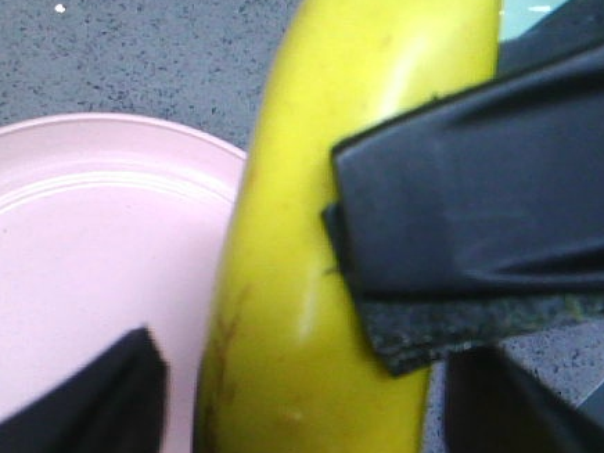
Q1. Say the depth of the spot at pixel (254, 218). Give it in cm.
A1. 10.4 centimeters

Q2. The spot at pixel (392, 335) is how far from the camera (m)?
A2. 0.098 meters

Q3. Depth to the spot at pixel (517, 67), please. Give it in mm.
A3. 95 millimeters

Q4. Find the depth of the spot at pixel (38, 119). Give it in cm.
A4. 28.2 centimeters

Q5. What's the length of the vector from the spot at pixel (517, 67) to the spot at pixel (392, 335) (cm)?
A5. 4.2 centimeters

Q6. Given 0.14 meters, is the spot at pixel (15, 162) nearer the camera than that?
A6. No

